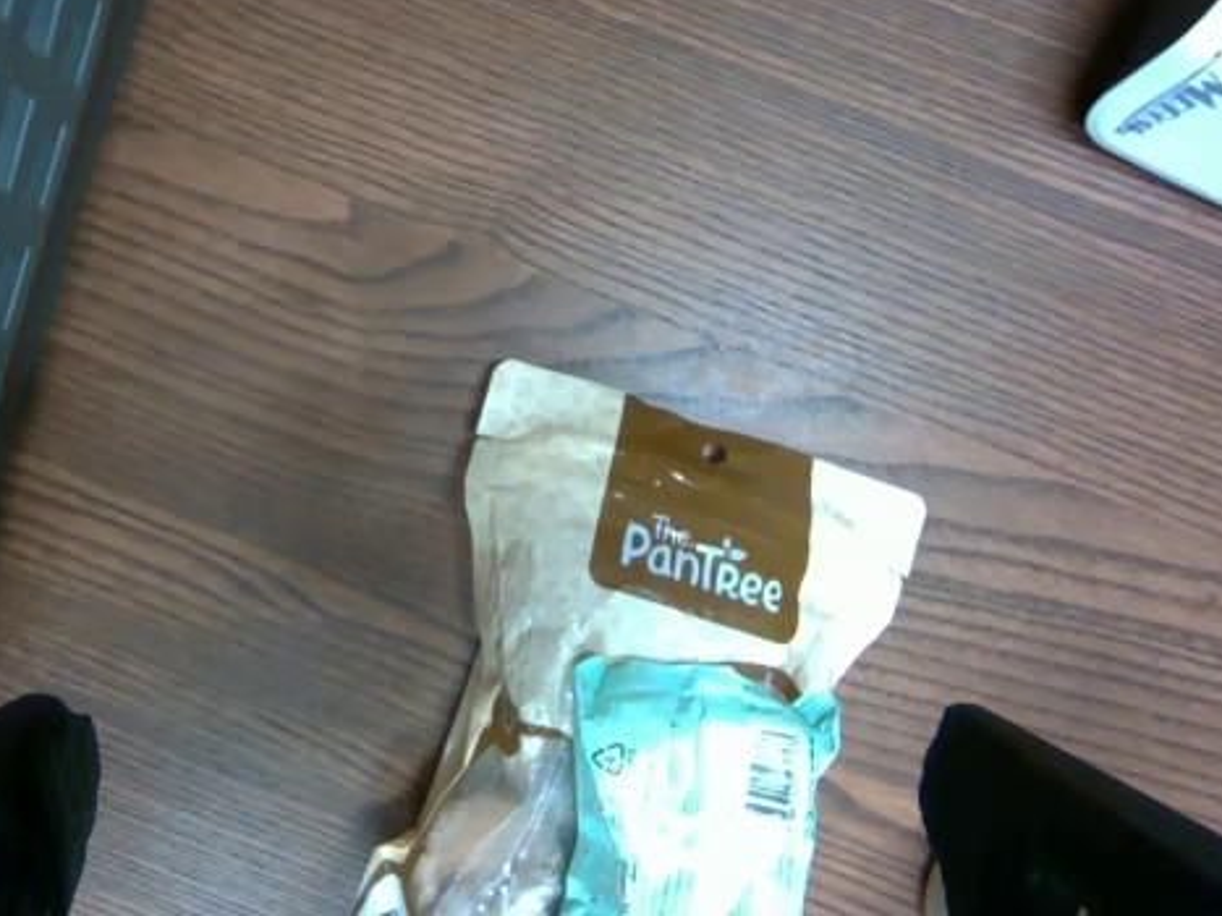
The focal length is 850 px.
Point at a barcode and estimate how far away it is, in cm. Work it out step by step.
Pixel: (778, 749)
Opposite edges: (767, 814), (779, 731)
Apparent size = √((779 − 767)² + (814 − 731)²) = 84 px
Physical size ≈ 2.3 cm
Depth = focal length × physical size ÷ apparent size = 850 × 2.3 ÷ 84 = 23.3 cm
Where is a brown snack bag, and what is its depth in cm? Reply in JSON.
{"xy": [679, 545], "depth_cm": 25.8}
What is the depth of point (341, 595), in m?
0.29
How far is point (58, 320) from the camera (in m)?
0.29
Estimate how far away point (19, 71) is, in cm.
21.0
